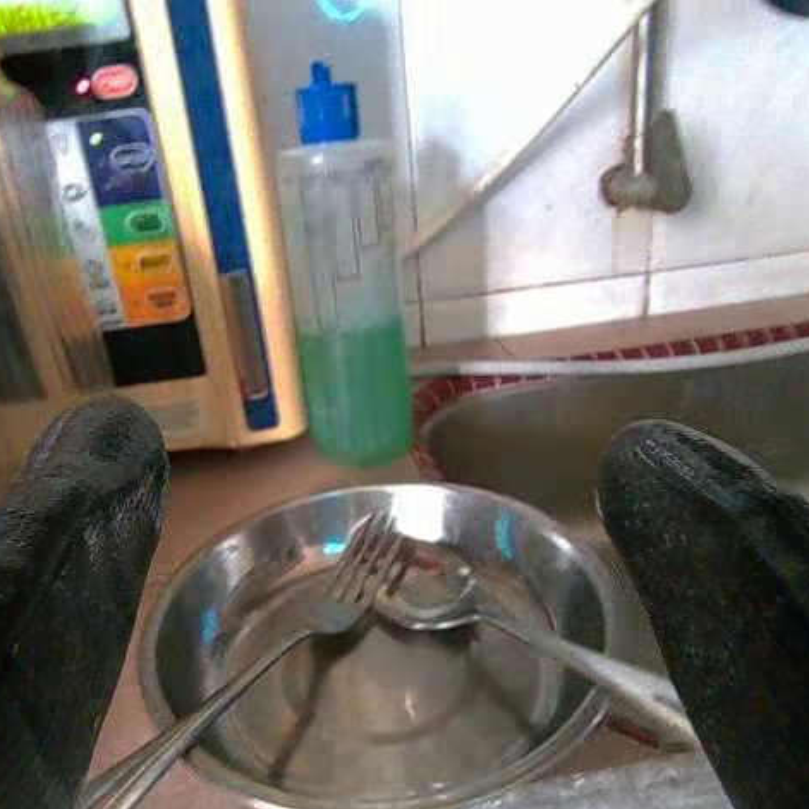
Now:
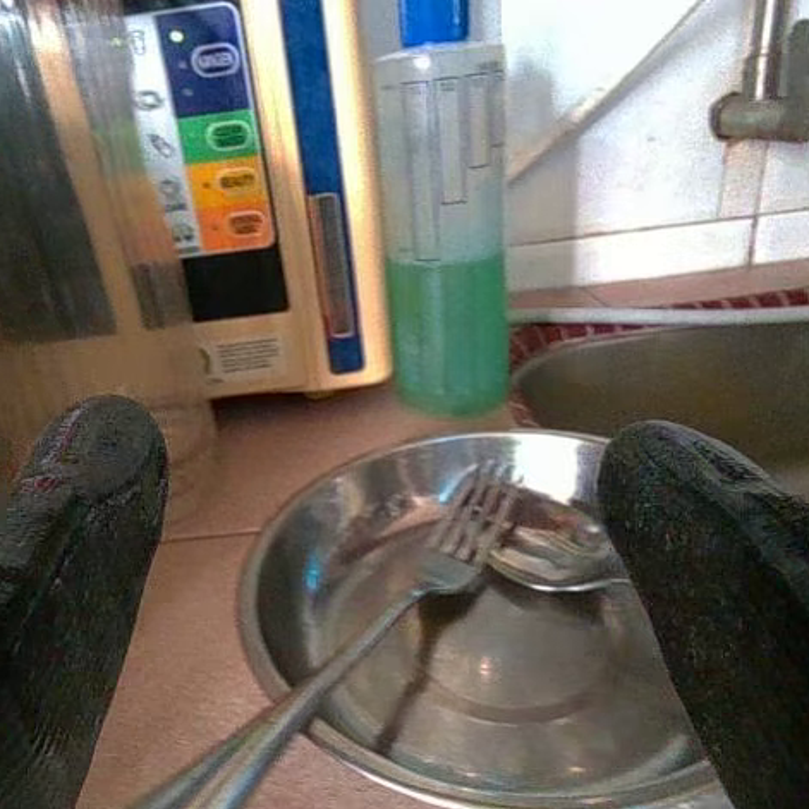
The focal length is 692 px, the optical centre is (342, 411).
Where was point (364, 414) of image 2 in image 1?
[281, 467]
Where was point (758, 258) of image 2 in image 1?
[652, 310]
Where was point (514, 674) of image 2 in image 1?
[389, 703]
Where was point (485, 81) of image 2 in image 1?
[372, 175]
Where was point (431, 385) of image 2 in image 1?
[340, 439]
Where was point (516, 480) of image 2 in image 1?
[400, 529]
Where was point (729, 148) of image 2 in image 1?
[619, 213]
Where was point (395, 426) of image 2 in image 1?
[308, 478]
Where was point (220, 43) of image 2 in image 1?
[136, 144]
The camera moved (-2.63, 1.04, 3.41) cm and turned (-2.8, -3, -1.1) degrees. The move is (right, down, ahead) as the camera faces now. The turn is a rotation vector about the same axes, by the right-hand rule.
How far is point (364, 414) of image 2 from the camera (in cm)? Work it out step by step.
Same point in image 1: (281, 467)
Lens distortion: small
With the camera's turn undone = (281, 467) rotated by (2.8, 3, 1.1) degrees = (317, 432)
Parallax in x = 317 - 364 = -47 px
Pixels from centre = 317 - 342 = -25 px
Depth = (focal length · move right - pixels from centre · move ahead) / parallax = (692 · (-2.63) - (-25) · 3.41) / (-47) = (-1819.96 - (-85.25)) / (-47) = -1734.71 / (-47) = 36.9 cm
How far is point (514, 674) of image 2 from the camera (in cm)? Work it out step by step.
Same point in image 1: (389, 703)
Lens distortion: small
With the camera's turn undone = (389, 703) rotated by (2.8, 3, 1.1) degrees = (419, 666)
Parallax in x = 419 - 514 = -95 px
Pixels from centre = 419 - 342 = 77 px
Depth = (focal length · move right - pixels from centre · move ahead) / parallax = (692 · (-2.63) - 77 · 3.41) / (-95) = (-1819.96 - 262.57) / (-95) = -2082.53 / (-95) = 21.9 cm
